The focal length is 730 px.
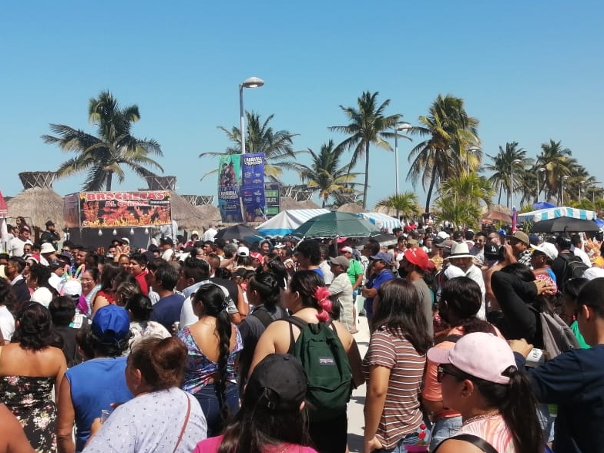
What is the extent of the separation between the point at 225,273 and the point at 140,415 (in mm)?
6483

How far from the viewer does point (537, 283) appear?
5.87 meters

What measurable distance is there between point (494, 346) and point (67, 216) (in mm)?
26035

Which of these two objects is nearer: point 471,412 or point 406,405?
point 471,412

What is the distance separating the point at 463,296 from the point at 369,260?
10.8m

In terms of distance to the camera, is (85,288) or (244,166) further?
(244,166)

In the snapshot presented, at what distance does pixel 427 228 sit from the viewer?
29.3m

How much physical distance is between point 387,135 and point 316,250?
44663 millimetres

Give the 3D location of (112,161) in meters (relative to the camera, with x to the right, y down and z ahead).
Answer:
(-12.58, -4.30, 47.95)

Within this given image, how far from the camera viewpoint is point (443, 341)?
386 centimetres

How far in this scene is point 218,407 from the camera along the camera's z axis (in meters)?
4.65

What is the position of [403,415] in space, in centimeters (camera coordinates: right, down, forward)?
(54, 102, 391)

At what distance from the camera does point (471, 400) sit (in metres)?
2.28

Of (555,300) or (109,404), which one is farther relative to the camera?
(555,300)

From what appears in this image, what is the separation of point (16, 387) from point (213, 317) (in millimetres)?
1259

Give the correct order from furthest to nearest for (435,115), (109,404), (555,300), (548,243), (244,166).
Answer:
(435,115) → (244,166) → (548,243) → (555,300) → (109,404)

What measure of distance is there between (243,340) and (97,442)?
2.37m

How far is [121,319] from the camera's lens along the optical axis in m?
3.97

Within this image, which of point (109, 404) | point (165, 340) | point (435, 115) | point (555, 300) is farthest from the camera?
point (435, 115)

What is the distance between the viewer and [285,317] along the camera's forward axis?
428cm

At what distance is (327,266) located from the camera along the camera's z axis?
36.9ft

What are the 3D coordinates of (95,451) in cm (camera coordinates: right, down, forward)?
(-79, 86, 275)

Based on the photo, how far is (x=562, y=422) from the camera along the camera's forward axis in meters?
2.91
